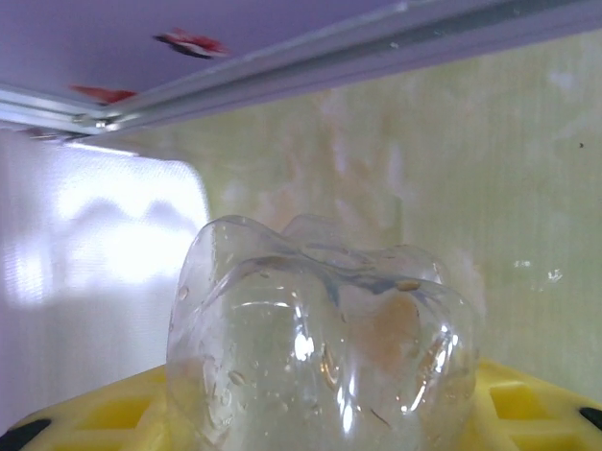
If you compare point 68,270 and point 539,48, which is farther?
point 68,270

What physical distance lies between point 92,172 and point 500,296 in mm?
173

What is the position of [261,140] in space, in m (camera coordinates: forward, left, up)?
(0.184, 0.019, 0.042)

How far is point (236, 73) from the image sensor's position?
9.61 inches

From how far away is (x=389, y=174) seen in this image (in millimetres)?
140

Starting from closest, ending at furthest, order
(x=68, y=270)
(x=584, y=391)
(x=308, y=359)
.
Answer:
(x=308, y=359), (x=584, y=391), (x=68, y=270)

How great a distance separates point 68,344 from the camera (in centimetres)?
14.8

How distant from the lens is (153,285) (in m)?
0.18

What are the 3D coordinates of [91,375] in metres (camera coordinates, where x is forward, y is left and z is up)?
(0.152, 0.085, -0.061)

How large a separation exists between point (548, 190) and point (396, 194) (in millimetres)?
48

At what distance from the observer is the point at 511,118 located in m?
0.11

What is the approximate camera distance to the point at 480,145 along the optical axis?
0.391 ft

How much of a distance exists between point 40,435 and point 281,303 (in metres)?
0.04

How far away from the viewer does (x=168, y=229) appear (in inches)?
7.40

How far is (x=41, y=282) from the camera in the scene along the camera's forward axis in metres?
0.14

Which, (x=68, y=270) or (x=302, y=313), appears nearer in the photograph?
(x=302, y=313)

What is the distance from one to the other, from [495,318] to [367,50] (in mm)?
122

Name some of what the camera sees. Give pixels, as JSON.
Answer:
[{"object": "clear bottle", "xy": [317, 332]}]
